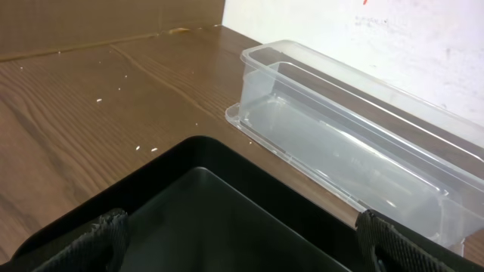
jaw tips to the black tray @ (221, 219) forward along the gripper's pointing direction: 4.3 inches
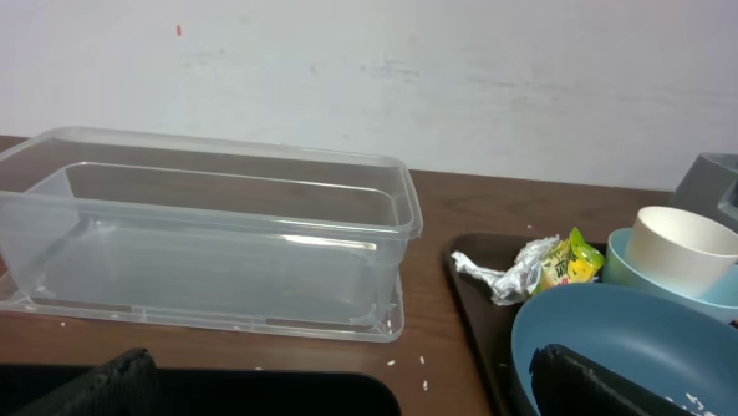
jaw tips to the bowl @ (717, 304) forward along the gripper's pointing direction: 7.3 inches
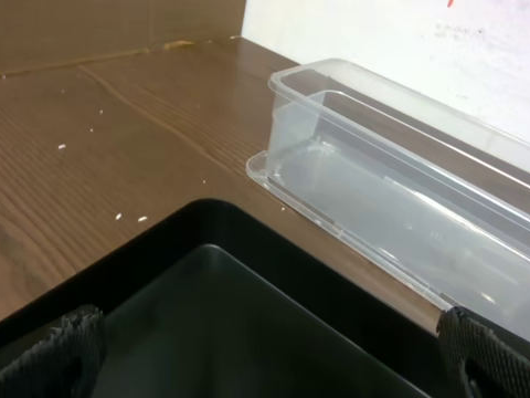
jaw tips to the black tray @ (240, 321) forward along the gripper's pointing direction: 4.2 inches
